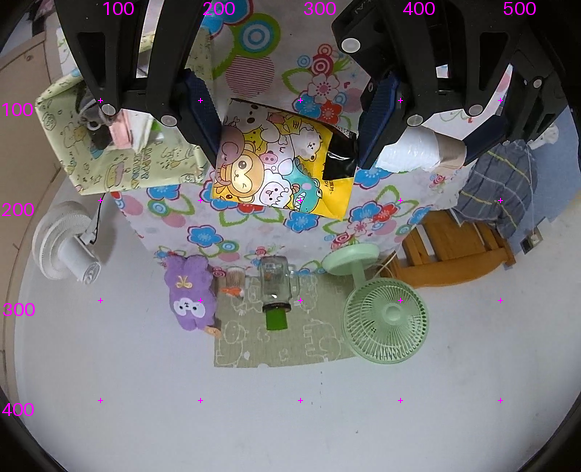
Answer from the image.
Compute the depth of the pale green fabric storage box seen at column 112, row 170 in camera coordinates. 21.3 cm
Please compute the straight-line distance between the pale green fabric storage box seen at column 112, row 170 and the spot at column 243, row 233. 31.2 cm
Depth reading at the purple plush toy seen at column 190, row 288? 51.1 cm
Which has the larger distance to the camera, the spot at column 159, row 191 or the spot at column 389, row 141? the spot at column 159, row 191
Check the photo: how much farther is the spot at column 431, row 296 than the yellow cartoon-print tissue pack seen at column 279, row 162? 59.6 cm
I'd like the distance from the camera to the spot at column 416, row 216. 50.4 cm
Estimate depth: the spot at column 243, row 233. 48.5 cm
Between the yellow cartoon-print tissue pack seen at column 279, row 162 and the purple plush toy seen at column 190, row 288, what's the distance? 52.2 cm
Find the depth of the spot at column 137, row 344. 49.4 cm
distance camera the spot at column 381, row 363 37.6 cm
